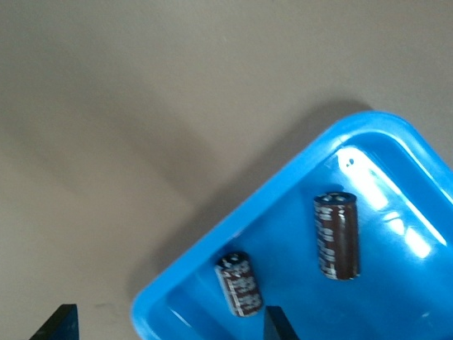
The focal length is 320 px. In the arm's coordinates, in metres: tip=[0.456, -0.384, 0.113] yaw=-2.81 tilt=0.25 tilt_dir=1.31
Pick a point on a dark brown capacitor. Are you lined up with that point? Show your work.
Dark brown capacitor: at (336, 210)
Going straight down, the gripper lands at: (193, 249)
Offset right in the picture ≈ 0.101 m
Offset up in the picture ≈ 0.035 m
Picture right, in the arm's axes = (cos(yaw), sin(yaw)) = (cos(-2.81), sin(-2.81)) = (-0.946, -0.326)
Picture up, in the arm's axes = (-sin(yaw), cos(yaw)) = (0.326, -0.946)
Move = offset right × picture right + offset up × picture up = 0.101 × (-0.946, -0.326) + 0.035 × (0.326, -0.946) = (-0.084, -0.066) m
Target = tip + move = (0.456, -0.384) + (-0.084, -0.066) = (0.372, -0.450) m
Distance to move = √((-0.084)² + (-0.066)²) = 0.107 m
Lined up (within 0.02 m)? 0.107 ≥ 0.02, so no
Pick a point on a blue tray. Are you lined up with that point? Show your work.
Blue tray: at (389, 314)
Going straight down, the gripper lands at: (193, 249)
Offset right in the picture ≈ 0.164 m
Offset up in the picture ≈ -0.066 m
Picture right, in the arm's axes = (cos(yaw), sin(yaw)) = (cos(-2.81), sin(-2.81)) = (-0.946, -0.326)
Picture up, in the arm's axes = (-sin(yaw), cos(yaw)) = (0.326, -0.946)
Move = offset right × picture right + offset up × picture up = 0.164 × (-0.946, -0.326) + (-0.066) × (0.326, -0.946) = (-0.177, 0.009) m
Target = tip + move = (0.456, -0.384) + (-0.177, 0.009) = (0.279, -0.375) m
Distance to move = √((-0.177)² + 0.009²) = 0.177 m
Lined up (within 0.02 m)? 0.177 ≥ 0.02, so no
